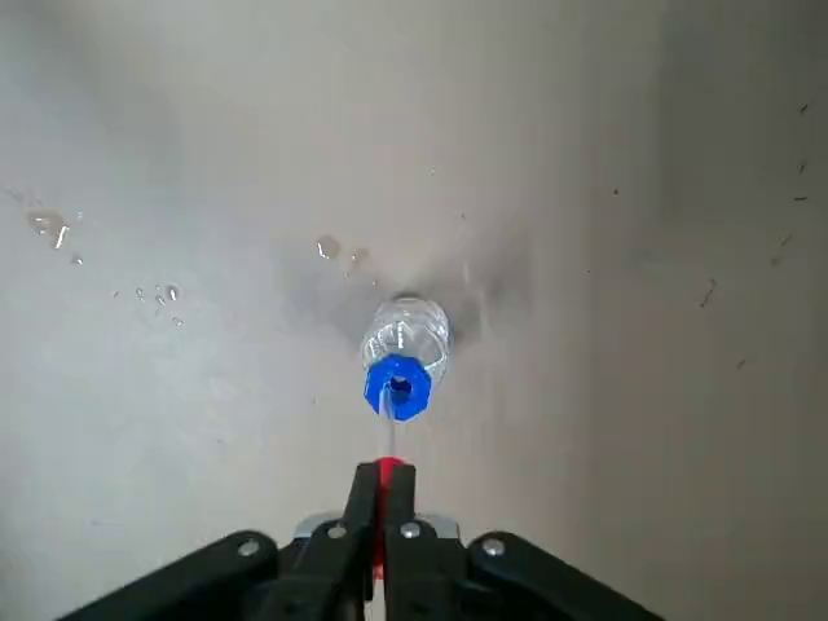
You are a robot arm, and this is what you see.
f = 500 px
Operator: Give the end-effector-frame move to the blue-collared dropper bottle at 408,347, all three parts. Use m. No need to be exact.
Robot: To touch the blue-collared dropper bottle at 408,347, the robot must shift its gripper 0.00 metres to the right, 0.02 metres up and 0.13 metres forward.
